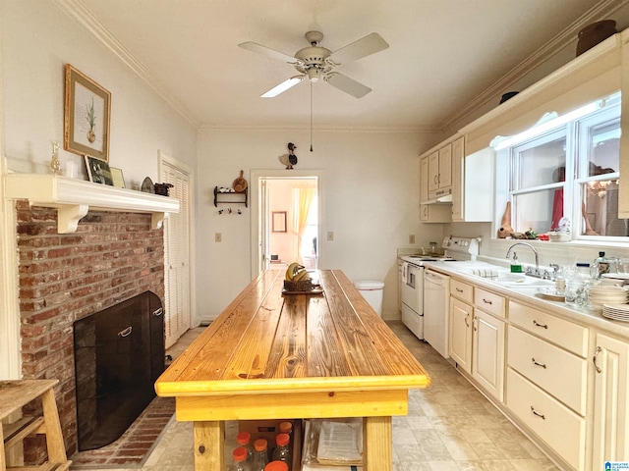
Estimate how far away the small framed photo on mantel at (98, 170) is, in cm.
209.2
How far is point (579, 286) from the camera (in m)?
1.769
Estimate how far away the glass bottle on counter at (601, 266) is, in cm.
186.8
